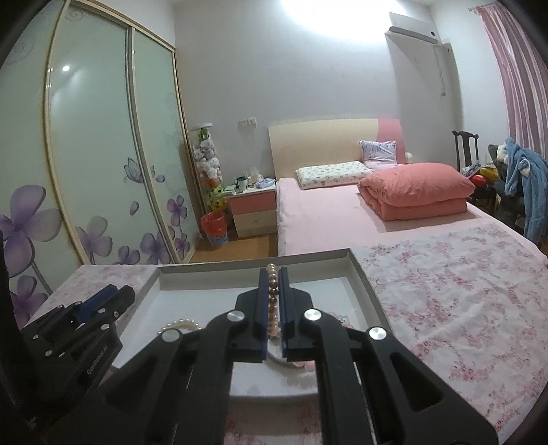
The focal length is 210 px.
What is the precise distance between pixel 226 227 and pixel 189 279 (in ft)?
5.80

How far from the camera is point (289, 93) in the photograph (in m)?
1.88

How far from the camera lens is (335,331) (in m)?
0.07

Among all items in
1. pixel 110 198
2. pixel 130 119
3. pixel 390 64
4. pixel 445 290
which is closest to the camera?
pixel 445 290

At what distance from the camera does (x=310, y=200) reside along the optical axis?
1.52 meters

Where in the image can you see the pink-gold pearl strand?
(272, 291)

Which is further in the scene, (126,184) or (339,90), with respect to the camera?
(339,90)

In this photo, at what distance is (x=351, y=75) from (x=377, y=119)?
0.57 m

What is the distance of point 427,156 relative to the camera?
2023 mm

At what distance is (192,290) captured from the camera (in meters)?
0.32

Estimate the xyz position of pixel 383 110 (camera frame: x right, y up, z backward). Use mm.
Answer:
(1234, 1263, -1880)

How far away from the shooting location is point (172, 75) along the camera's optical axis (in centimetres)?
166.5

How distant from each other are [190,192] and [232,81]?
4.192ft

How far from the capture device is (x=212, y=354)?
57 mm

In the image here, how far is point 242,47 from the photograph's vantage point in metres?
1.66

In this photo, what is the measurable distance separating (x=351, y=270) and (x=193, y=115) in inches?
91.01

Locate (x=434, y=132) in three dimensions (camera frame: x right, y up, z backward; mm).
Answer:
(2048, 1156, -1896)

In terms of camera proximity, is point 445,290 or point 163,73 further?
point 163,73
